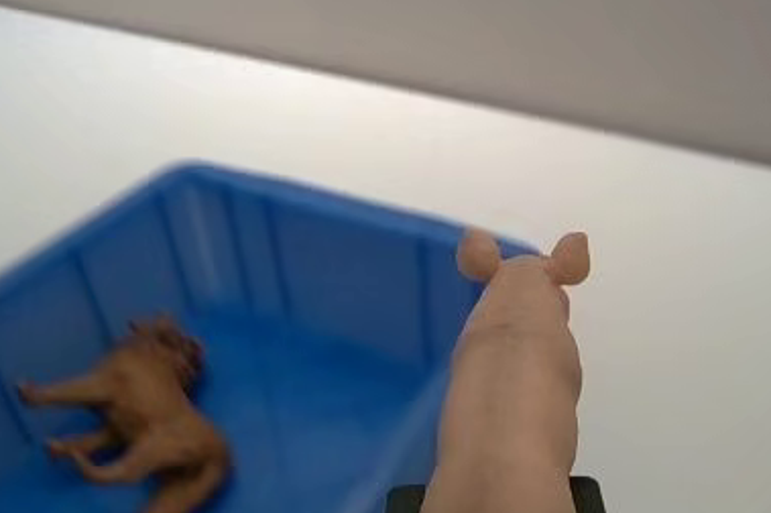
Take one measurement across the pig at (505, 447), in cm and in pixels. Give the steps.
True size ≈ 2.7 cm
Opposite edges: (439, 445), (575, 451)
Size in the image = √((575 - 439)² + (451 - 445)²) = 136 px
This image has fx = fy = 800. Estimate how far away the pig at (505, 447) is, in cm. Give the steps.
Distance = focal length × true size / size in the image = 800 × 2.7 / 136 = 15.9 cm
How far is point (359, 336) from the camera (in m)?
0.357
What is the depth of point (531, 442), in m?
0.156
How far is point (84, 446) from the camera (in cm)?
29.5
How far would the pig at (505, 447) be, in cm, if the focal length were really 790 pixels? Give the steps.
Distance = focal length × true size / size in the image = 790 × 2.7 / 136 = 15.7 cm
